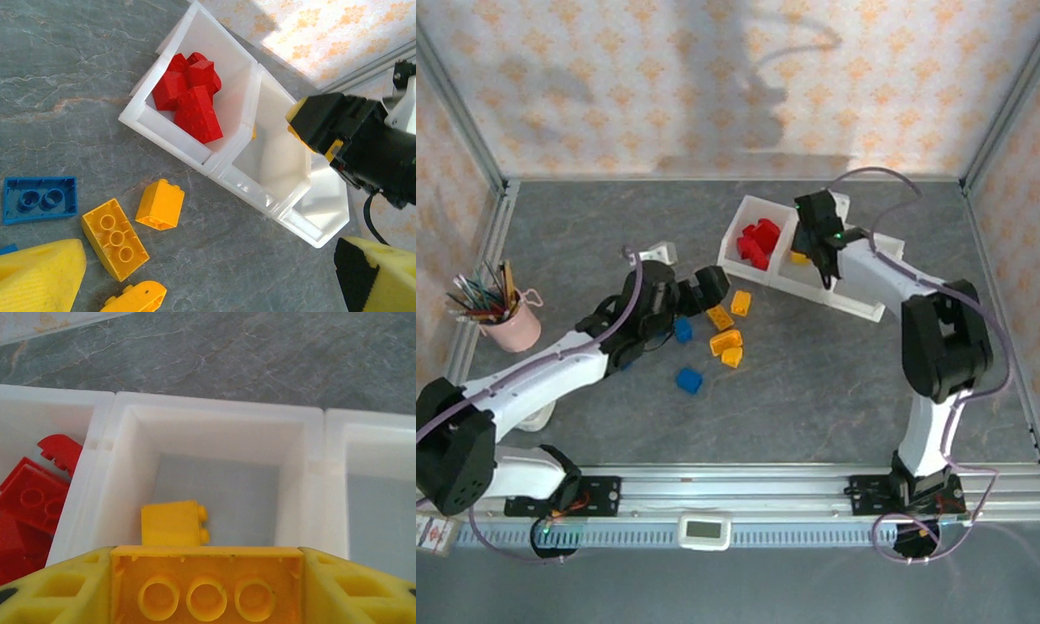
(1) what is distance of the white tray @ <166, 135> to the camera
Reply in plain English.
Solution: The white tray @ <166, 135> appears at a camera distance of 27.2 centimetres.
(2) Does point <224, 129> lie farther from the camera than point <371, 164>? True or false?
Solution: True
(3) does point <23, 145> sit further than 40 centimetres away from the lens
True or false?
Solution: False
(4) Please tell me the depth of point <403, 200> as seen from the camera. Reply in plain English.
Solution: The estimated depth of point <403, 200> from the camera is 21.7 centimetres.
